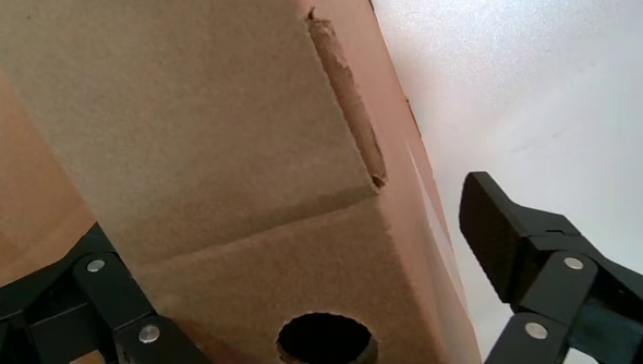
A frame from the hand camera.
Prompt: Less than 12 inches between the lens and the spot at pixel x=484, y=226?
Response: Yes.

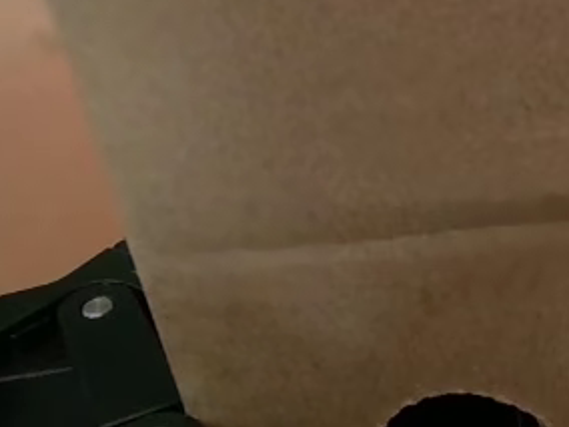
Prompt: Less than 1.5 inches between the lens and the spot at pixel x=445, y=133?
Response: No.

